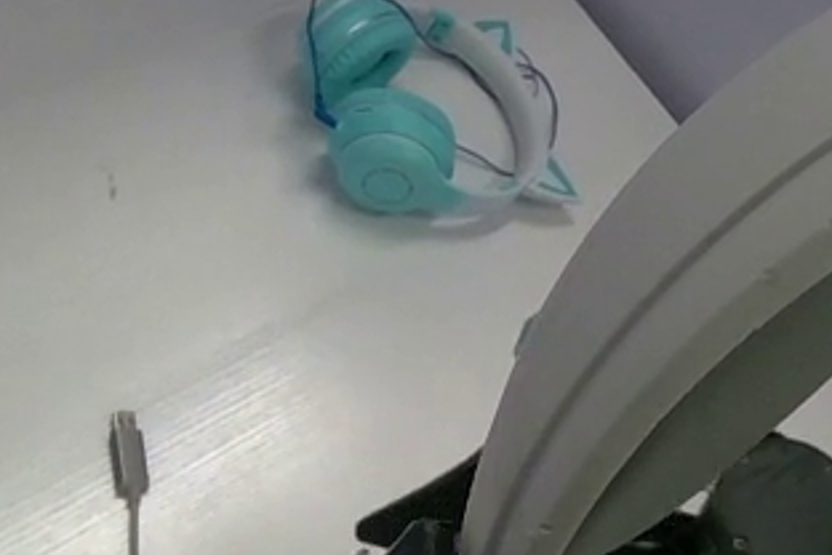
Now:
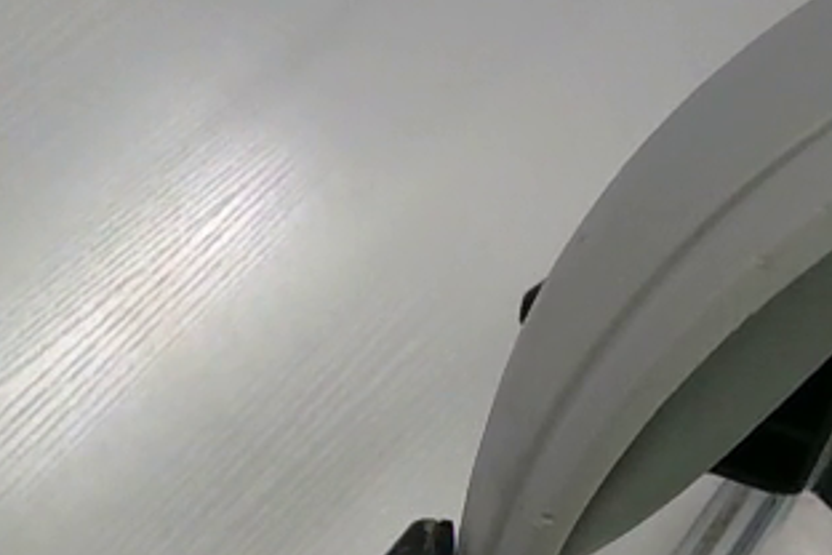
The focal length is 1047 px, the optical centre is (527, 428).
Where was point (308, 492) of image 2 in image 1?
out of view
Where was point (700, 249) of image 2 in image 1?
moved
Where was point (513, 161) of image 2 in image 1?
hidden
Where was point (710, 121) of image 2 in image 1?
moved
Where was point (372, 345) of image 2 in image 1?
out of view
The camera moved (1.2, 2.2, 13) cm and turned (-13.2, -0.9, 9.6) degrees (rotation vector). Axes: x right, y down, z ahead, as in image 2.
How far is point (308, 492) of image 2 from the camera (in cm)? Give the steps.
In image 1: out of view, so can't triangulate
Depth: about 47.8 cm
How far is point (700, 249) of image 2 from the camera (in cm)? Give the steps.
In image 1: it moved, so can't triangulate
Depth: about 9.2 cm
